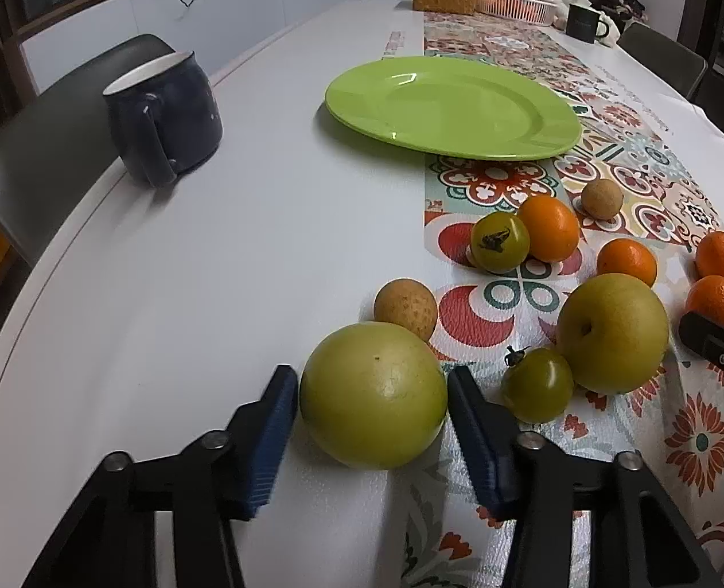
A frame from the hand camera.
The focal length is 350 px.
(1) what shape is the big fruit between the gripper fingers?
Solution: it's round, almost like a ball.
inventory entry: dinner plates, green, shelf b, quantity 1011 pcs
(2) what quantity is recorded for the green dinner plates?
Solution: 1011 pcs
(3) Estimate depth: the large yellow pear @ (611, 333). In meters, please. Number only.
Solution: 0.100
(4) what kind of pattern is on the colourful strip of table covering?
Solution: flowers and ornate tile-like designs
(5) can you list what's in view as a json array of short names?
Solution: ["gripper", "table", "patterned table covering", "plate", "mugs", "large yellow-green fruits", "small orange fruits", "small green fruits", "small brown round fruits", "chairs", "baskets"]
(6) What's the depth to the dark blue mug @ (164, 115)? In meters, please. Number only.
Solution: 0.194
